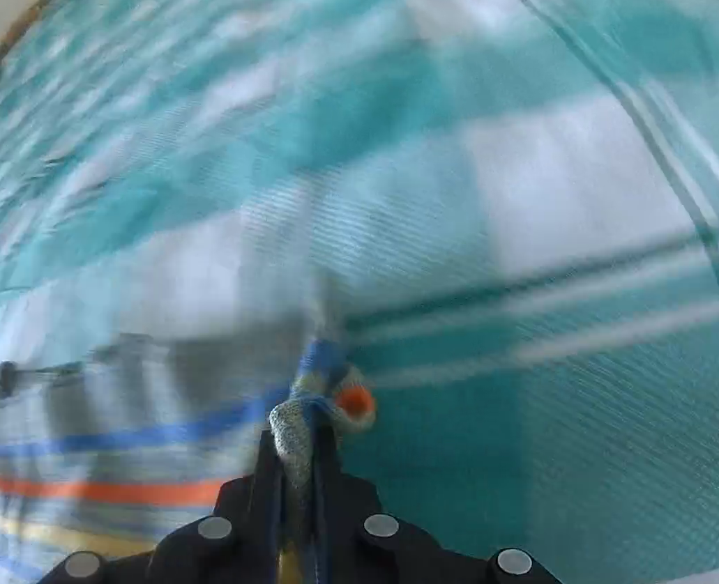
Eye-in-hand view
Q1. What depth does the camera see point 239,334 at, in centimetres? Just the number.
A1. 17.0

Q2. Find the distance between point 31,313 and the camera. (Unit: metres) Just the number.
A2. 0.259

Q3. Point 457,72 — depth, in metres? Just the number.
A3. 0.203

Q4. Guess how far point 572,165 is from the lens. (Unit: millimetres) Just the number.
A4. 147

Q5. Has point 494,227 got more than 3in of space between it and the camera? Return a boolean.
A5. true

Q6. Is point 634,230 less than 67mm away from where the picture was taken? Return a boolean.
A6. false

